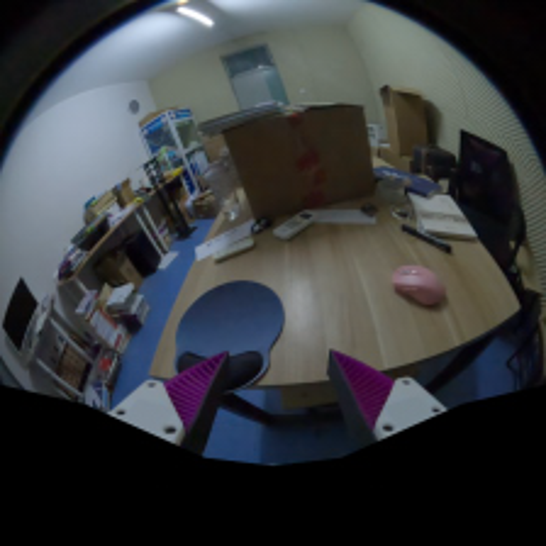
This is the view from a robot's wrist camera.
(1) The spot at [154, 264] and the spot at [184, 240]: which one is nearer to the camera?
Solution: spot at [154, 264]
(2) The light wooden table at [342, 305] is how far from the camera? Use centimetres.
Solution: 35.6
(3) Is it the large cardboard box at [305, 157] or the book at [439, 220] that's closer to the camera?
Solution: book
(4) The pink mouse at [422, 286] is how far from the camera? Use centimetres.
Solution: 29.1
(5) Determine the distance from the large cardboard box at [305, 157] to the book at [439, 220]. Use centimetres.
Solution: 41.3
